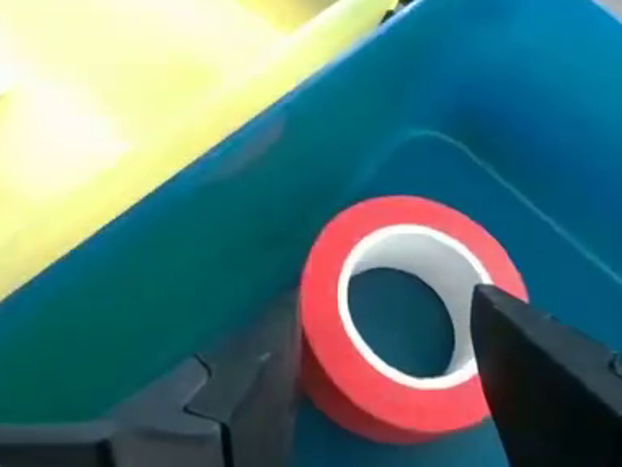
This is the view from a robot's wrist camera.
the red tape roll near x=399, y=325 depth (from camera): 0.153 m
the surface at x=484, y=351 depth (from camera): 0.105 m
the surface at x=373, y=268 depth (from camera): 0.158 m
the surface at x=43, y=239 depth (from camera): 0.148 m
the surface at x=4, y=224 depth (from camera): 0.152 m
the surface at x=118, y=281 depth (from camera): 0.092 m
